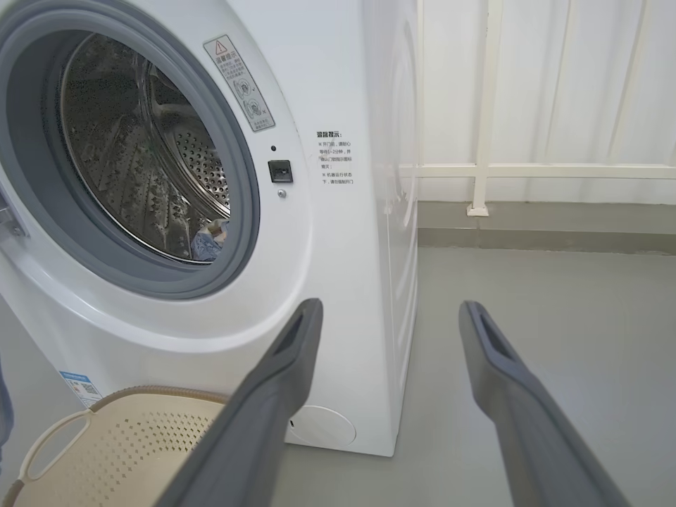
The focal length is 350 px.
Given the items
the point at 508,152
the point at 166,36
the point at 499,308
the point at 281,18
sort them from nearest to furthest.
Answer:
the point at 281,18 → the point at 166,36 → the point at 499,308 → the point at 508,152

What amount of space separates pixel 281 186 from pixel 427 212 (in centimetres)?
82.8

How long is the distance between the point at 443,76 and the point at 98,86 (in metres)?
0.793

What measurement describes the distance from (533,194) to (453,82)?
448mm

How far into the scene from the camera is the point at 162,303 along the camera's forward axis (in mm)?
475

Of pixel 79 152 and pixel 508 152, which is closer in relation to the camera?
pixel 79 152

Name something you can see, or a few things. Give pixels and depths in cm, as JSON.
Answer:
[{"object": "basket", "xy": [119, 451], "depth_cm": 54.0}]

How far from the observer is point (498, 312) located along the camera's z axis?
0.752 metres

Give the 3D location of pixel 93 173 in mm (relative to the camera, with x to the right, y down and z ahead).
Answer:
(-345, -114, 519)

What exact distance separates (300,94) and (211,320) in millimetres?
313

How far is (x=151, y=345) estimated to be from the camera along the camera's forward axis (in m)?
0.497

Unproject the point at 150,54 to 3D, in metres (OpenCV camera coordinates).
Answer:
(-0.161, -0.171, 0.307)

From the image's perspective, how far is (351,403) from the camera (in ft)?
1.459

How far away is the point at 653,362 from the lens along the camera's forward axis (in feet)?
1.847

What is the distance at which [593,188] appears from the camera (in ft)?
3.251

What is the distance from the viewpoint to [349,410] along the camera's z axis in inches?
17.85

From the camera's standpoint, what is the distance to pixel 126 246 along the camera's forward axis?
0.510m

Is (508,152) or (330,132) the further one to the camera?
(508,152)
